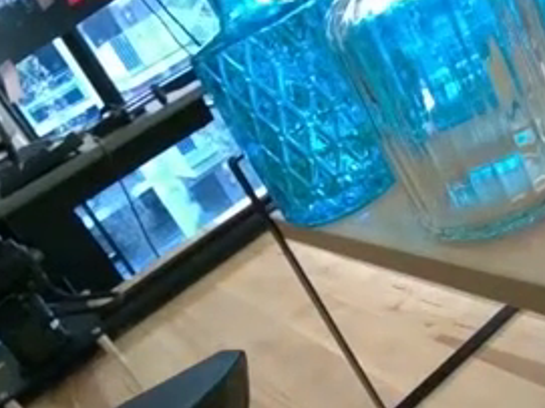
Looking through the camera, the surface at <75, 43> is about 140.4 cm away.
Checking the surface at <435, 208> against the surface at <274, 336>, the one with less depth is the surface at <435, 208>.
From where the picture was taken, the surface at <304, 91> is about 26.7 cm away.
